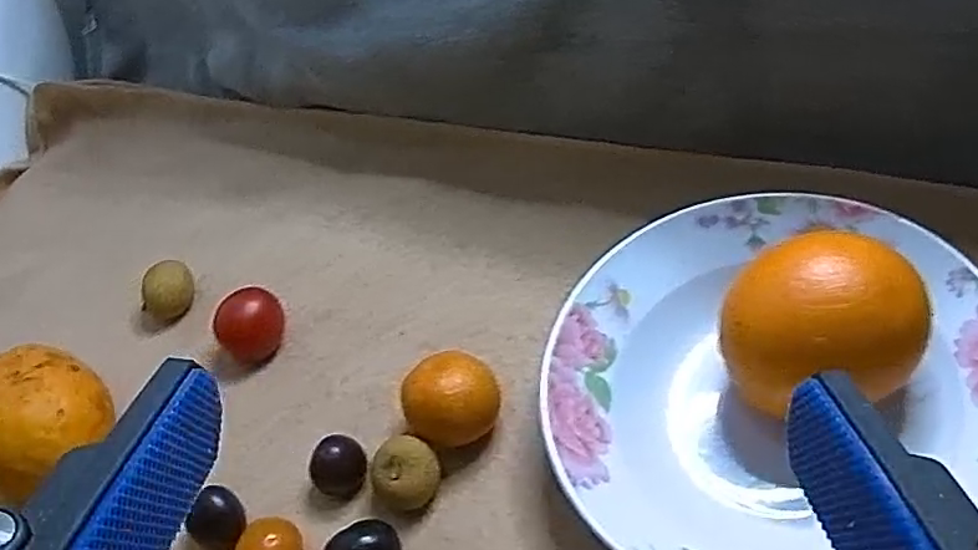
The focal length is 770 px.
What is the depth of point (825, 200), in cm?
30.0
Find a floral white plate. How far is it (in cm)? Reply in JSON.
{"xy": [617, 437], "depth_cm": 25.0}
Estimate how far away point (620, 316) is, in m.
0.285
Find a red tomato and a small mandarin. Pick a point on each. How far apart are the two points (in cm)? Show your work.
Red tomato: at (246, 321), depth ~ 31.3 cm
Small mandarin: at (448, 400), depth ~ 26.1 cm
Gap in the image plane ~ 9.2 cm
Depth gap = 31.3 - 26.1 = 5.2 cm
Distance = sqrt(gap in the image plane**2 + depth gap**2) = sqrt(9.2**2 + 5.2**2) = 10.6 cm
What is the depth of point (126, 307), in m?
0.358
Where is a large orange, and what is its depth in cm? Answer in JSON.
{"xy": [823, 321], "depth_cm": 22.1}
